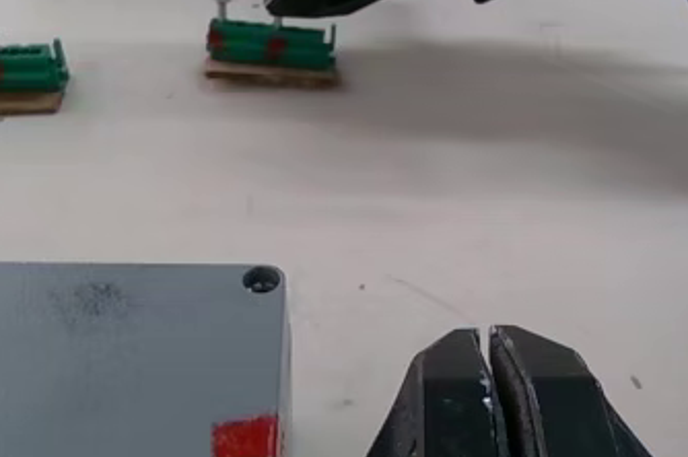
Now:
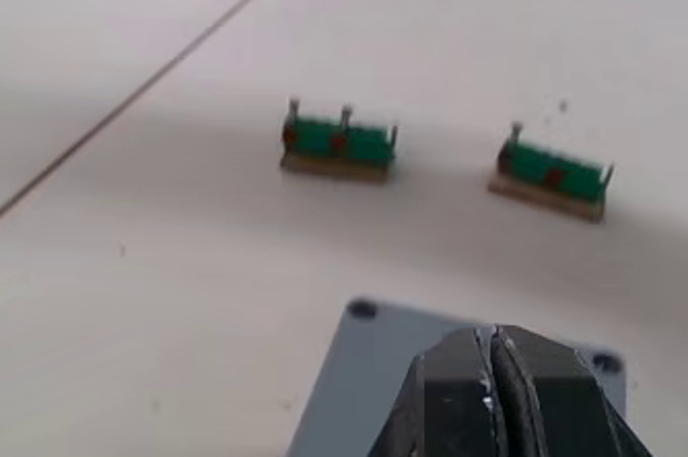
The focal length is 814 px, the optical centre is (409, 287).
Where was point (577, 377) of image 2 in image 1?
on the gripper
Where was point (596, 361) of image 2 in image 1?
[258, 275]
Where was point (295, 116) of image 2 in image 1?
out of view
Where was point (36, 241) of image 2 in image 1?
out of view
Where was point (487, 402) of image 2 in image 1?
on the gripper
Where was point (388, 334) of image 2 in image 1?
out of view
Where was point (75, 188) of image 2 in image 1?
out of view
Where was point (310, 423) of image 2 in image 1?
out of view
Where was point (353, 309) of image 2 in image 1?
out of view
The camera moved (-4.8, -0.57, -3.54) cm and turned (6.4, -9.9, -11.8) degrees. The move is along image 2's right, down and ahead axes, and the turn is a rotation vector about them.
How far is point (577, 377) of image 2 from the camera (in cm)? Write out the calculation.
In image 1: it moves with the camera, so can't triangulate
Depth by eye: about 7.6 cm
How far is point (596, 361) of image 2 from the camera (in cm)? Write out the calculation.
In image 1: (258, 275)
Lens distortion: small
With the camera's turn undone = (258, 275) rotated by (-6.4, 9.9, 11.8) degrees = (396, 349)
Parallax in x = 396 - 596 = -200 px
Pixels from centre = 396 - 409 = -13 px
Depth = (focal length * move right - pixels from centre * move ahead) / parallax = (814 * (-4.8) - (-13) * (-3.54)) / (-200) = (-3907.2 - 46.02) / (-200) = -3953.22 / (-200) = 19.8 cm
